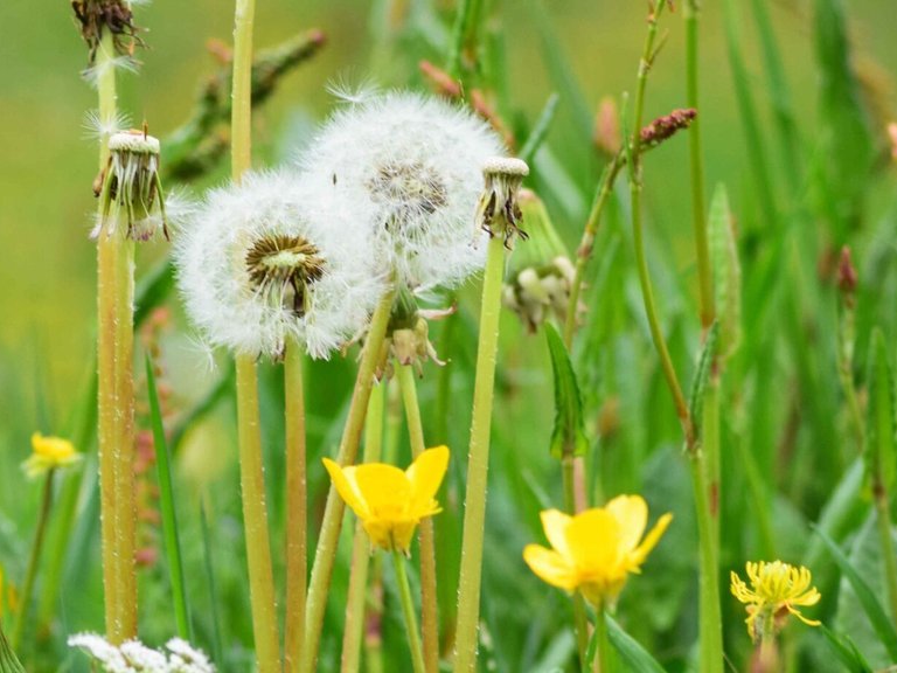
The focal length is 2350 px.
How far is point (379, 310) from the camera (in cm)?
44.3
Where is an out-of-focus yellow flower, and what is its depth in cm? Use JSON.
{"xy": [596, 548], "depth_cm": 41.5}
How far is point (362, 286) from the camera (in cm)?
44.6
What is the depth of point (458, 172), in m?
0.459
